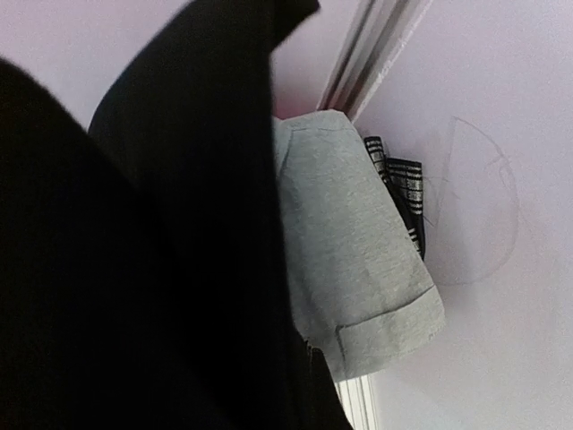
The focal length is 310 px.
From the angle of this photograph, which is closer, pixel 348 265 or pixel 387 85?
pixel 348 265

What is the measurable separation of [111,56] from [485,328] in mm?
342

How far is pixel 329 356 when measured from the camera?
7.16 inches

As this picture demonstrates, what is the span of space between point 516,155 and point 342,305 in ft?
0.461

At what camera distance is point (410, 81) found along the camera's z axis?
8.67 inches

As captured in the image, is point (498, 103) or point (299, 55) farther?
point (299, 55)

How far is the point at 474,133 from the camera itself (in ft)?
0.536

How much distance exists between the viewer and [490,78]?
0.140 meters

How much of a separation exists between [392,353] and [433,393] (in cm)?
10.6

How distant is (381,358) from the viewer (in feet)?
0.600

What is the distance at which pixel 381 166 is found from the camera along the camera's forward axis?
0.248m

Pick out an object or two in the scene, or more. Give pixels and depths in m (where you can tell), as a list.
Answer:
- black cloth [135,269]
- grey garment [354,261]: 0.202 m

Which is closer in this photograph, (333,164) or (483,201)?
(483,201)

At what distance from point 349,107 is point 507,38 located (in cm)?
19.8

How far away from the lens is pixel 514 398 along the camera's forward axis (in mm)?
133

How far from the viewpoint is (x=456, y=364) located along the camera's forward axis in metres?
0.198

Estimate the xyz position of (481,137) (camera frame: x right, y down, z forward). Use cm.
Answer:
(12.5, -4.6, 15.9)

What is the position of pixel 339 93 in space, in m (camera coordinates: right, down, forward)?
(0.063, -0.124, 0.301)
